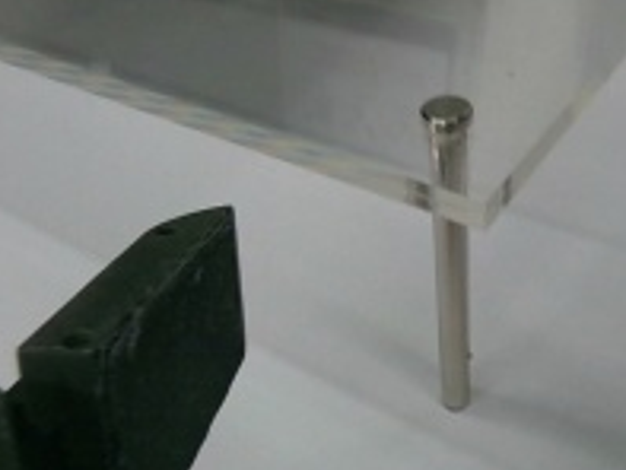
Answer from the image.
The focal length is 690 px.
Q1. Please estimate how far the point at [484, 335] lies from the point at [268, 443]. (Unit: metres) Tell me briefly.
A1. The Euclidean distance from the point at [484, 335] to the point at [268, 443] measures 0.051 metres.

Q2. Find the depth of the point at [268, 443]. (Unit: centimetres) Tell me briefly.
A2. Relative to the camera, the point at [268, 443] sits at a depth of 15.2 centimetres.

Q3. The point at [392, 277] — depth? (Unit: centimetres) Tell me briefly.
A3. The range from the camera to the point at [392, 277] is 16.6 centimetres.

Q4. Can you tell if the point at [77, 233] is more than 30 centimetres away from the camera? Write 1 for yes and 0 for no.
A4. 0

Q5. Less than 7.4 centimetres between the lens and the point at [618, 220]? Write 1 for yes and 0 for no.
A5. 0

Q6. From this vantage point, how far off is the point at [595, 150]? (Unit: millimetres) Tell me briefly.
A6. Measured from the camera, the point at [595, 150] is 168 millimetres away.

